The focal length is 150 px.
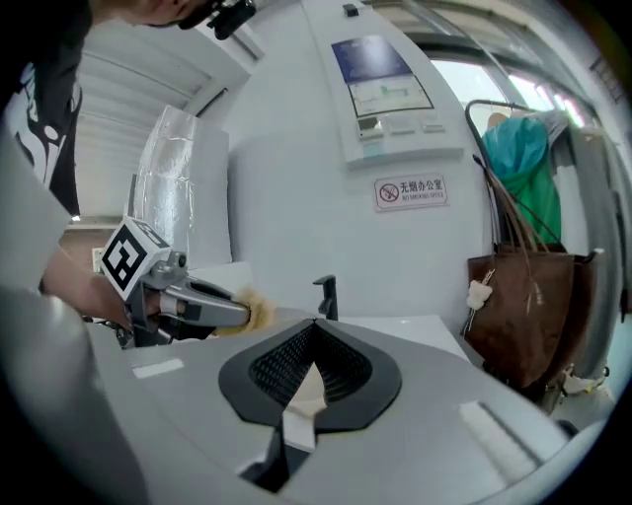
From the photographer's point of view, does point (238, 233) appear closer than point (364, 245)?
No

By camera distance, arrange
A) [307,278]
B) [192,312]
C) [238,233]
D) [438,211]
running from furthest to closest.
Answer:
[238,233] > [307,278] > [438,211] > [192,312]

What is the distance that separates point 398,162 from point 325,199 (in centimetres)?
29.9

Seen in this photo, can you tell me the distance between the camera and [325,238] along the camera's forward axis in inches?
21.81

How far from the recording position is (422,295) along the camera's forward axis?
43.3 cm

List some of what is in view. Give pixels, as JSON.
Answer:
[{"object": "cream strip", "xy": [307, 390]}]

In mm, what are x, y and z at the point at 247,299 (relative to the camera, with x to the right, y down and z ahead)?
(-89, 65, 178)

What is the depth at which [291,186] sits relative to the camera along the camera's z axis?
59.3 centimetres

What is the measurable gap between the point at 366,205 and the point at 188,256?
2.206 ft

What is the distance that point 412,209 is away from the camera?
438 mm

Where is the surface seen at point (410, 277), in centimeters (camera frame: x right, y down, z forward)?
(31.7, 9.7, 44.8)

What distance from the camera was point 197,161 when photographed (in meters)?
0.47

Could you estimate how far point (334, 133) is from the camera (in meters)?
0.51

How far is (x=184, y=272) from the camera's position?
0.17m

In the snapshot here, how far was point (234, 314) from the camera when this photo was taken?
0.508 ft

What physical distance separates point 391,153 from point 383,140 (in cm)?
5.5

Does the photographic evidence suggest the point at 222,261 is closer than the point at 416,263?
No

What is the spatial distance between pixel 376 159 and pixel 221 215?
0.67m
